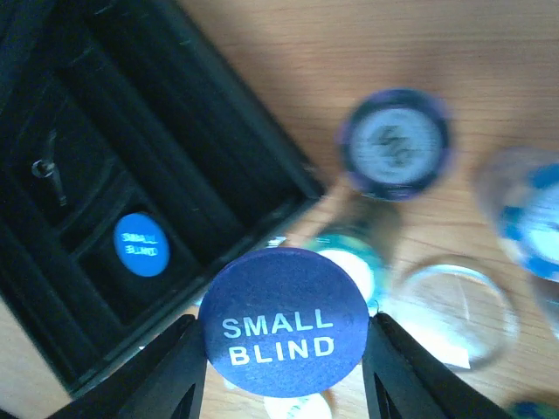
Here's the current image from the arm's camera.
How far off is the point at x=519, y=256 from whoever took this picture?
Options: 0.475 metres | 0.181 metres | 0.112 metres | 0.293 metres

0.112 metres

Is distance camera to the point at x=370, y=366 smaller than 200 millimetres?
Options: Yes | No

Yes

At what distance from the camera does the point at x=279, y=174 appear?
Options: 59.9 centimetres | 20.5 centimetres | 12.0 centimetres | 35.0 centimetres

20.5 centimetres

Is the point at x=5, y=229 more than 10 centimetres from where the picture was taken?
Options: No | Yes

Yes

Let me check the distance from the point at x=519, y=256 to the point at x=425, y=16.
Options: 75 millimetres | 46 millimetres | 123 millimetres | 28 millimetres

123 millimetres

